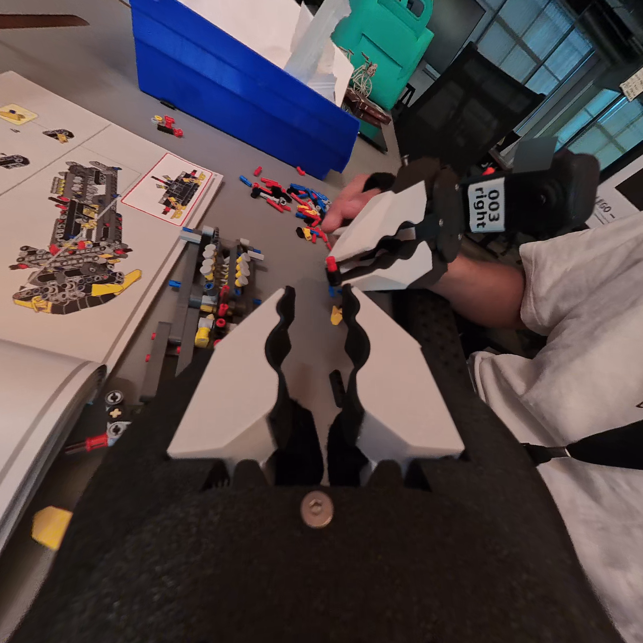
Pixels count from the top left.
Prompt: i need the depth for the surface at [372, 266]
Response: Estimated at 163 millimetres.

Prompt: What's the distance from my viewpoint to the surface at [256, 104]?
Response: The camera is 354 millimetres from the surface at [256, 104].

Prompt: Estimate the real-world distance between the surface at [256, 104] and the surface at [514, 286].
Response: They're about 433 millimetres apart.

